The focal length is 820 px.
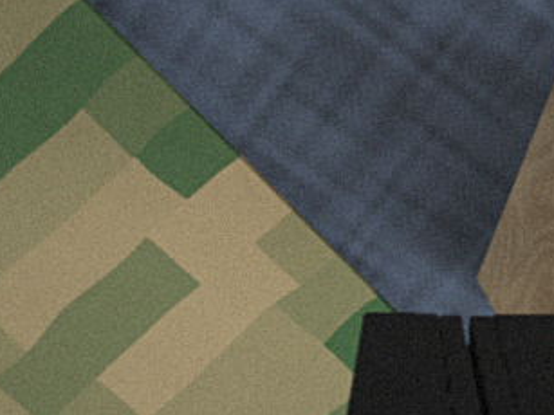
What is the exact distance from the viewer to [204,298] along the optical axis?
0.144 meters

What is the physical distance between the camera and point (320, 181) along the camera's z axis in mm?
140

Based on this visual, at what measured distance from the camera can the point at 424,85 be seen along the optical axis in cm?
13.4

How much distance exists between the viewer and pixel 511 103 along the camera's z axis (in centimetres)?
13.5

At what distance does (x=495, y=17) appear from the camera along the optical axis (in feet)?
0.425

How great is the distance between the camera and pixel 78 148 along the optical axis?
134 mm

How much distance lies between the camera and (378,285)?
0.147 m

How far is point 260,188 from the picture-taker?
0.449 ft

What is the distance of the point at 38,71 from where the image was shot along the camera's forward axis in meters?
0.129
